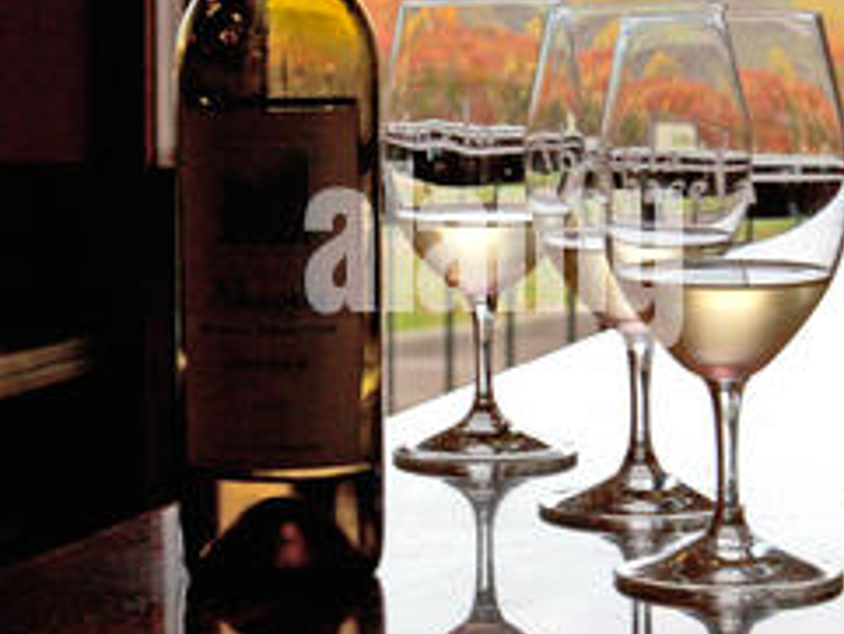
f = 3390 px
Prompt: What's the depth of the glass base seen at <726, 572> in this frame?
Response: 1207 mm

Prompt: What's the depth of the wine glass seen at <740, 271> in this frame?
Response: 1195 mm

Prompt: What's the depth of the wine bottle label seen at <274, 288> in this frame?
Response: 1171 mm

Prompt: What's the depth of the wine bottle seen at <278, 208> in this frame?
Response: 1171 mm

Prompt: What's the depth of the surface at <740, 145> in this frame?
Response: 1191 mm

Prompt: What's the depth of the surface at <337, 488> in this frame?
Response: 1200 mm

